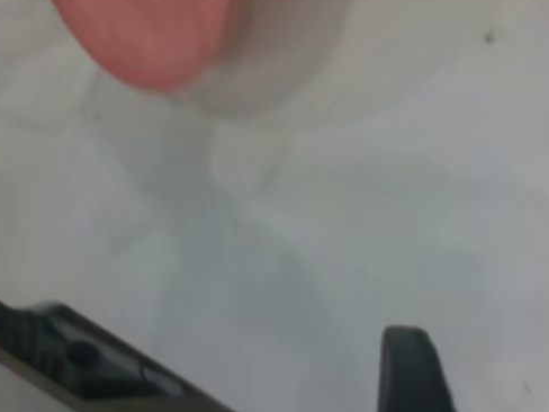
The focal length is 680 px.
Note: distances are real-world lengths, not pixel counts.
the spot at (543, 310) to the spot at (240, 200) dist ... 19 cm
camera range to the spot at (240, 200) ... 44 cm
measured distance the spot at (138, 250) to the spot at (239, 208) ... 9 cm
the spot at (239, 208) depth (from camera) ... 44 cm
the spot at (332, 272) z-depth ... 39 cm
